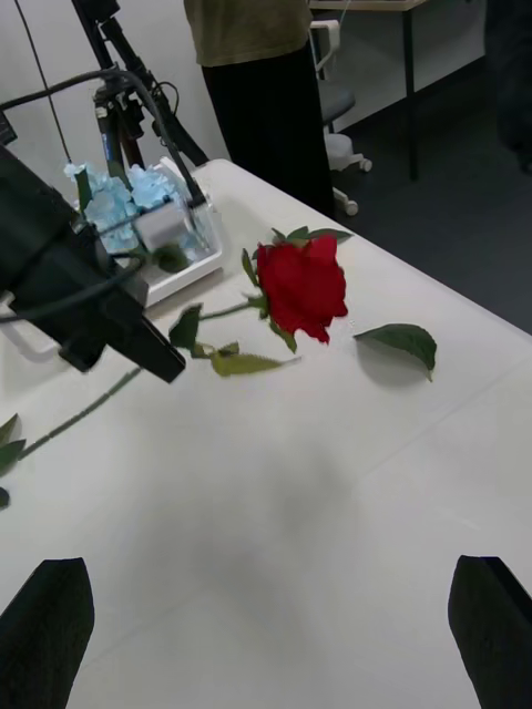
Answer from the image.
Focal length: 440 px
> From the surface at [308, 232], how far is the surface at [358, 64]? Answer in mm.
2312
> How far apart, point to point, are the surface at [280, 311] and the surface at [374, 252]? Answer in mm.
372
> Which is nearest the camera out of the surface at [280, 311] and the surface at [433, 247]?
surface at [280, 311]
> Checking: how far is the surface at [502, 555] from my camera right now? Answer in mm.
342
